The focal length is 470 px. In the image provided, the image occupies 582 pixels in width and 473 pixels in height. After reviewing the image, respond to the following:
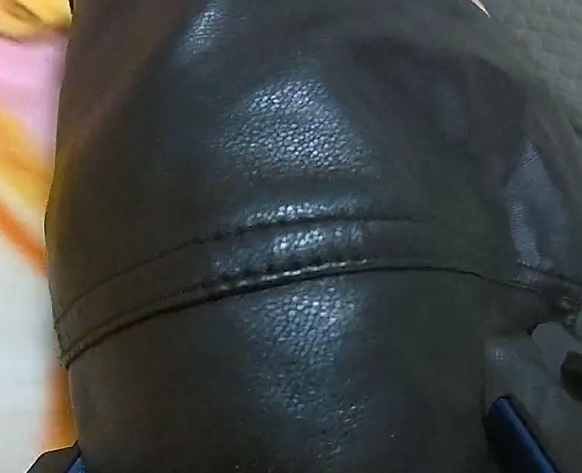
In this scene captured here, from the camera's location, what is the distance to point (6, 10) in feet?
0.501

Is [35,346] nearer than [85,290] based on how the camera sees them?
No

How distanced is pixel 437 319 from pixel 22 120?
14.9 centimetres

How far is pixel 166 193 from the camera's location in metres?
0.084

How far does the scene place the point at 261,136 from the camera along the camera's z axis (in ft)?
0.282

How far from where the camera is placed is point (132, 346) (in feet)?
0.269

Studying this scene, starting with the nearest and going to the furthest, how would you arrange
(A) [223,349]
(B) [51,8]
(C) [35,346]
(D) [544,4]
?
(A) [223,349] → (C) [35,346] → (B) [51,8] → (D) [544,4]

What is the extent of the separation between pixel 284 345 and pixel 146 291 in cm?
2.7

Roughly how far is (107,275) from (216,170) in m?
0.030

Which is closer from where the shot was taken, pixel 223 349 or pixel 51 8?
pixel 223 349

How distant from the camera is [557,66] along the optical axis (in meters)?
0.896

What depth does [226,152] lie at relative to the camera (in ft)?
0.278

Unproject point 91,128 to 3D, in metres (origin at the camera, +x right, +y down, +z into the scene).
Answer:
(-0.046, -0.026, 0.100)

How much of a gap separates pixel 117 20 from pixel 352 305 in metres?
0.094

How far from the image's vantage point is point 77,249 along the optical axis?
0.307 feet

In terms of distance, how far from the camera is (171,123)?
8.8cm

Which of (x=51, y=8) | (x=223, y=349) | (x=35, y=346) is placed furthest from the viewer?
(x=51, y=8)

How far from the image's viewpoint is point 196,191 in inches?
3.25

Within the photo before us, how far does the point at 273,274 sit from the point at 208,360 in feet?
0.060

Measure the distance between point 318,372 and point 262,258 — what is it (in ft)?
0.070

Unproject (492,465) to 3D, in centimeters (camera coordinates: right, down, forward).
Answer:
(4.7, 5.2, 9.2)

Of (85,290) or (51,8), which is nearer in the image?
(85,290)

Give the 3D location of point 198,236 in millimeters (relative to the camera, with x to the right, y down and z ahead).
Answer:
(-16, 0, 80)
